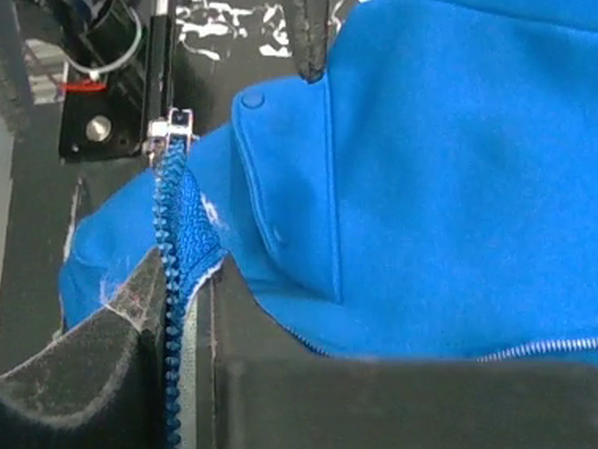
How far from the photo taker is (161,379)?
0.310ft

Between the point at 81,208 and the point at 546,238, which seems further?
the point at 81,208

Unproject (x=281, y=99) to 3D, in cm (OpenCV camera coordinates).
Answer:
(-1.3, -8.8, 47.7)

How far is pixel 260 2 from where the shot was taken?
1.749 ft

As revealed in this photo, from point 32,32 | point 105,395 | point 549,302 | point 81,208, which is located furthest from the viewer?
point 81,208

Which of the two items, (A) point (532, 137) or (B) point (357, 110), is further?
(B) point (357, 110)

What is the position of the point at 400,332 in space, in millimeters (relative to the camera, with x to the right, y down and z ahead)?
(55, 60, 397)

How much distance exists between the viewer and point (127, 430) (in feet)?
0.21

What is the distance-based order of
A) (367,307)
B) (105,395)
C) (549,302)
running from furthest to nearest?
(367,307) > (549,302) > (105,395)

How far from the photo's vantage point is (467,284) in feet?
1.32

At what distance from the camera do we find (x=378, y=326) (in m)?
0.40

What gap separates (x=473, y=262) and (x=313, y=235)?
0.10m

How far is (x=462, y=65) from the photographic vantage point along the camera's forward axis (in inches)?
17.16

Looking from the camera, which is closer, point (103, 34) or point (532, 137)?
point (532, 137)

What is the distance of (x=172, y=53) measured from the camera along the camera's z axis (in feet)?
1.75

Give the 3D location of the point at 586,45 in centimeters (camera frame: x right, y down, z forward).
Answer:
(16.6, -10.5, 41.4)

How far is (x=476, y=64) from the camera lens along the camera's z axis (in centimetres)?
43.4

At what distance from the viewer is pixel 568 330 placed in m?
0.36

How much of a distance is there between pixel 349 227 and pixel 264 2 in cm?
20.5

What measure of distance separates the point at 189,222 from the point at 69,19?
358 mm

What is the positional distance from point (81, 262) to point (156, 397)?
363 millimetres

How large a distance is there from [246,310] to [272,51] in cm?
43.7

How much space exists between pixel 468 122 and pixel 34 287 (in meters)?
0.32
